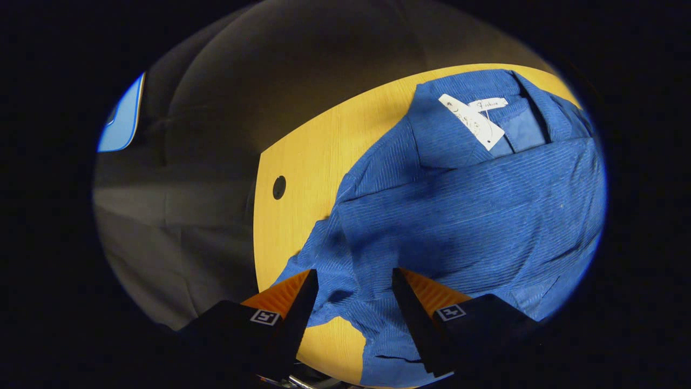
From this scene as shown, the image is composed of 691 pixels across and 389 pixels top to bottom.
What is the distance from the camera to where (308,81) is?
0.19 metres

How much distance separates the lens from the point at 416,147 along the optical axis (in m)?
0.18

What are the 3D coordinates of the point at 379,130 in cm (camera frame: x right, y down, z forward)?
(4.5, -10.6, 21.7)

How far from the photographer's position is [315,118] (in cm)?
30.8

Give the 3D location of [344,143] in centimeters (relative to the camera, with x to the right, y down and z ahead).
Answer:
(-0.4, -9.6, 25.3)

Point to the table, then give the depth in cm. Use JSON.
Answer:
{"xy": [302, 178], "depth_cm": 30.5}

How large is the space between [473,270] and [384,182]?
5.85 inches

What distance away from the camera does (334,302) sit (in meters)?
0.22

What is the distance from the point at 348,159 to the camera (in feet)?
0.80

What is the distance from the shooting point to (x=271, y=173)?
38.8 cm

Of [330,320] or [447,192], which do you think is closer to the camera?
[447,192]

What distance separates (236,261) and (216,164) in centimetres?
64.1

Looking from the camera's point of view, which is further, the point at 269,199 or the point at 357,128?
the point at 269,199

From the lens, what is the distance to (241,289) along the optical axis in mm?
689

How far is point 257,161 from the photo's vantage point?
0.48 meters

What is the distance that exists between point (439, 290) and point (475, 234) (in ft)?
0.24

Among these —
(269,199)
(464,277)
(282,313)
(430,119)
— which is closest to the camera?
(282,313)

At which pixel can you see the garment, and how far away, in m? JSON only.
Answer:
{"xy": [475, 205], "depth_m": 0.130}

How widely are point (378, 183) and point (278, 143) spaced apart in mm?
307
